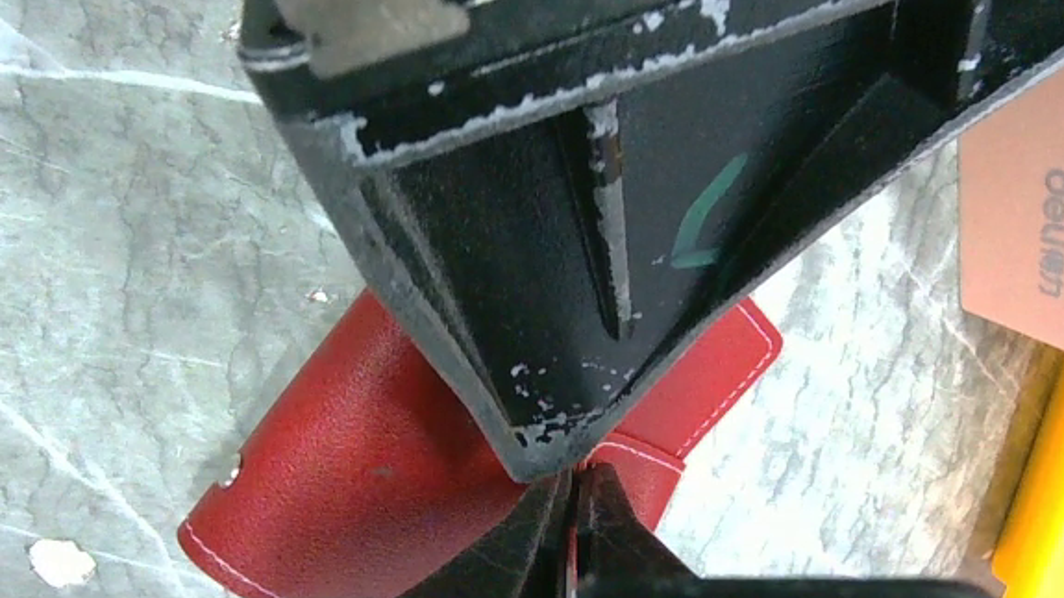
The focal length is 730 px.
how wide would u say the white fleck near (60,563) is Edge to edge, the white fleck near (60,563) spans 1.1 cm.
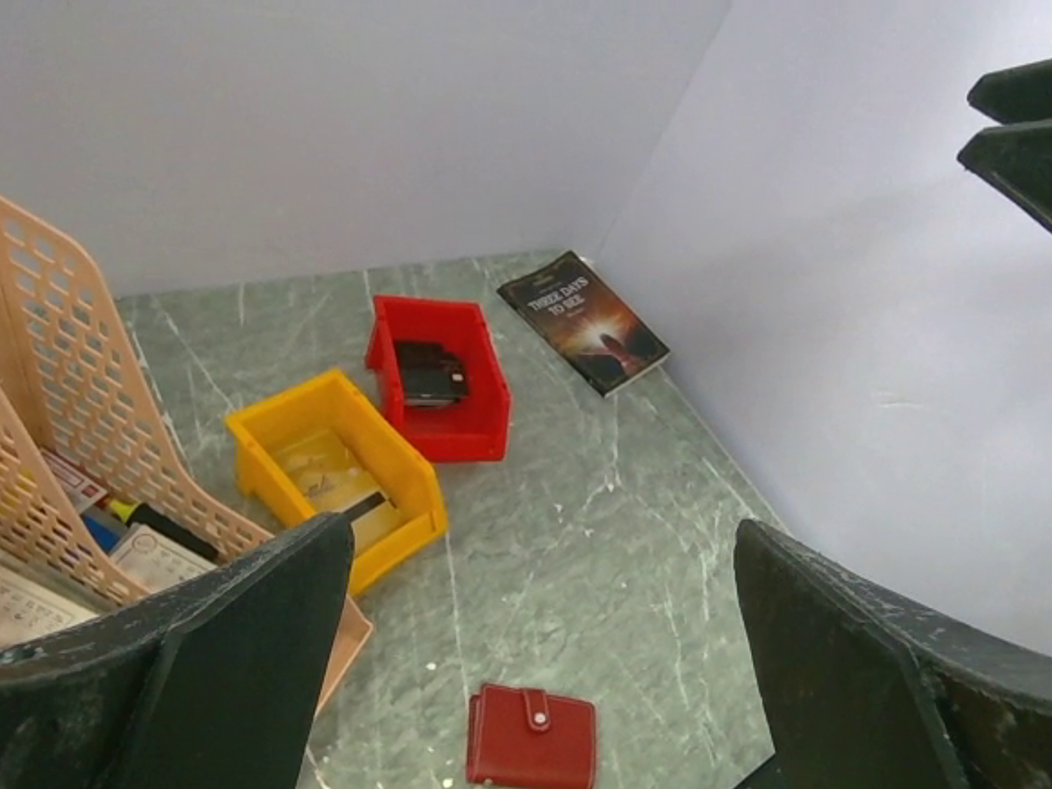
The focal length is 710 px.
how wide would u say the red card holder is Edge to edge, the red card holder spans 10.8 cm.
